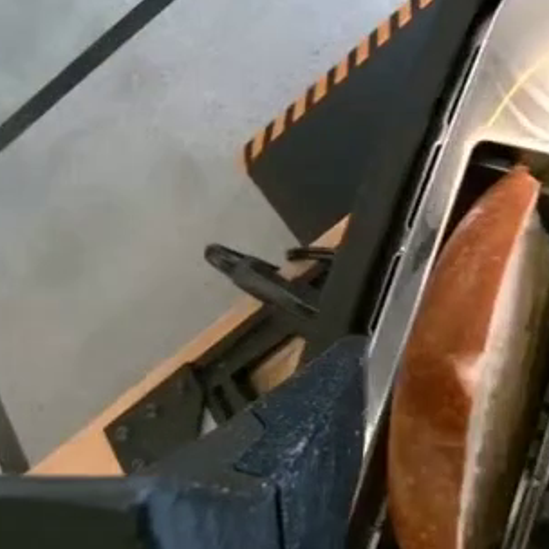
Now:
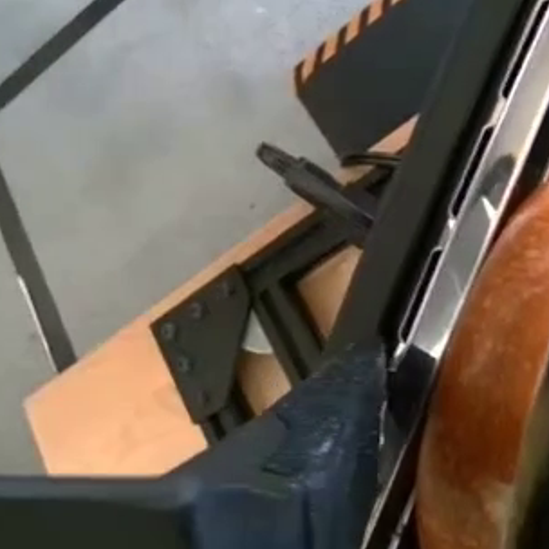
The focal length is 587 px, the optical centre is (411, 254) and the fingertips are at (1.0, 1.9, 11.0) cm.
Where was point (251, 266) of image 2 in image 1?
[203, 363]
